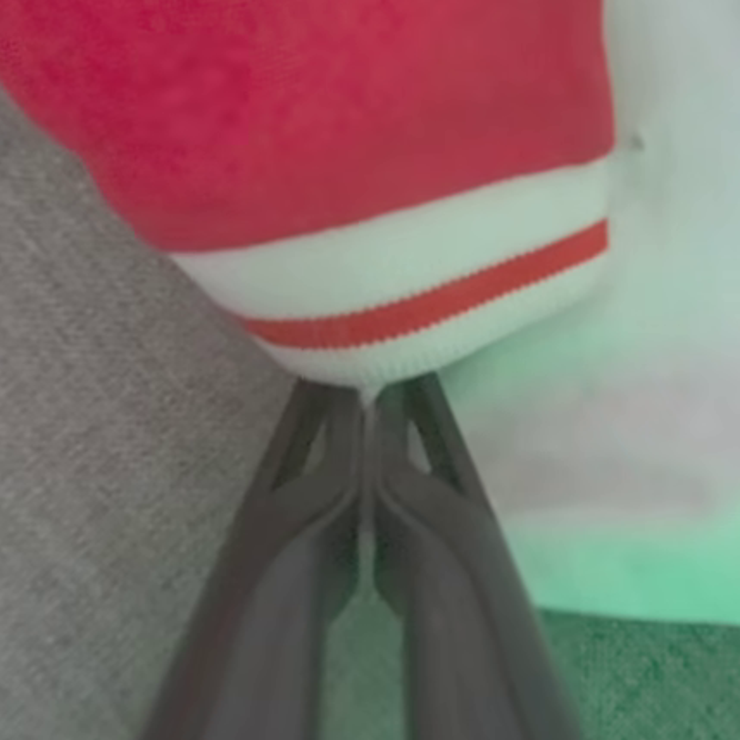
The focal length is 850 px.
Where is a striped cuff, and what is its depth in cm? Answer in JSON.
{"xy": [394, 294], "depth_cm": 8.5}
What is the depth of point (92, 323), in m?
0.108
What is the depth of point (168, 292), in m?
0.108
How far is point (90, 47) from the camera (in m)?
0.077
